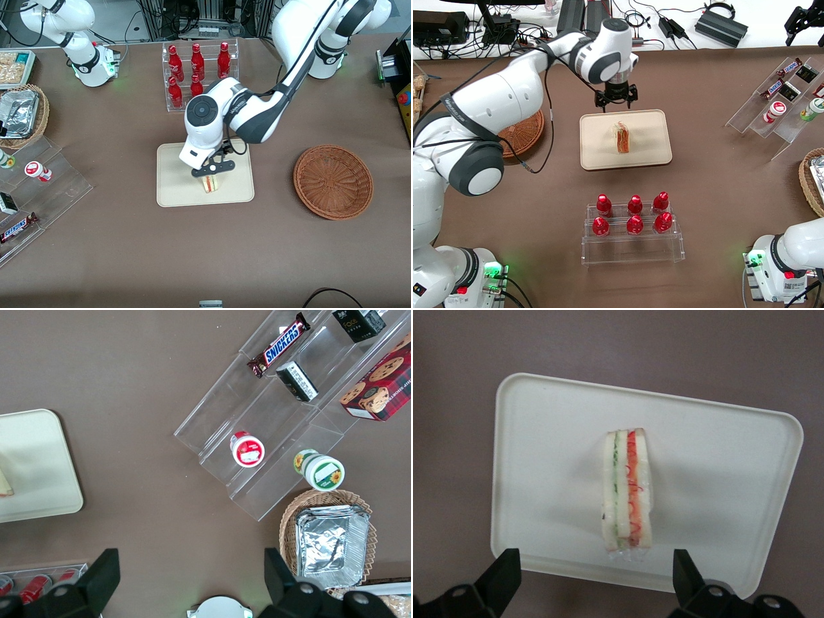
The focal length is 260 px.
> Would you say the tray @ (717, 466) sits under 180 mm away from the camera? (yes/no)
no
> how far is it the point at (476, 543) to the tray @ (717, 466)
The vector from the point at (476, 543) to the tray @ (717, 466) has a length of 353 mm.
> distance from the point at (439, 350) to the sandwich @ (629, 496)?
Taking depth into account, the point at (439, 350) and the sandwich @ (629, 496) are 294 mm apart.
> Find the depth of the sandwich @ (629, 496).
The picture puts the sandwich @ (629, 496) at a depth of 268 mm.
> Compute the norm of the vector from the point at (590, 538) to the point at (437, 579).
The point at (437, 579) lies at a distance from the point at (590, 538) of about 245 mm.
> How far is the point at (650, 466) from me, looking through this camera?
The point at (650, 466) has a depth from the camera of 338 mm.
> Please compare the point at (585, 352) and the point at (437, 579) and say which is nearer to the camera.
When the point at (585, 352) and the point at (437, 579) are compared by distance to the camera, the closer is the point at (585, 352).
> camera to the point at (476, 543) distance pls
The z-distance from the camera to the point at (476, 543) is 373 mm.
